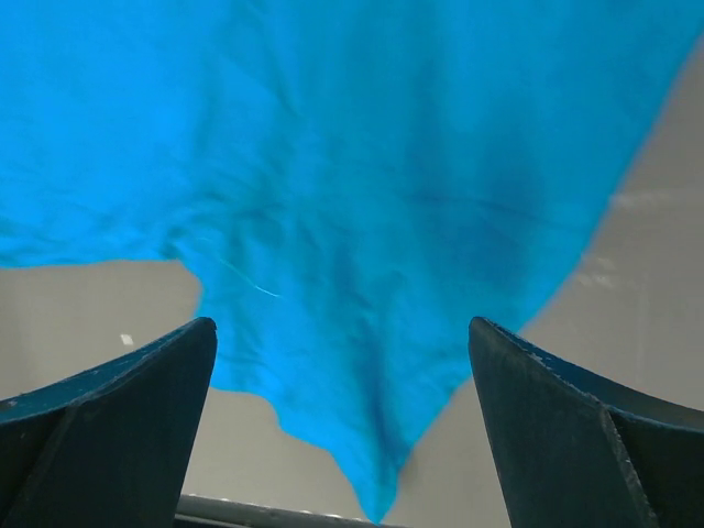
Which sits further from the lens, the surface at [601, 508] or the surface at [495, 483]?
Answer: The surface at [495, 483].
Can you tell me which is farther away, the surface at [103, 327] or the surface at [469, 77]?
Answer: The surface at [103, 327].
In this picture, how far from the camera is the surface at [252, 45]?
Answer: Approx. 199 mm.
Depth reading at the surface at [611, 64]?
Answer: Approx. 161 mm.
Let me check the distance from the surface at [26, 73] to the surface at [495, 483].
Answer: Approx. 345 mm.
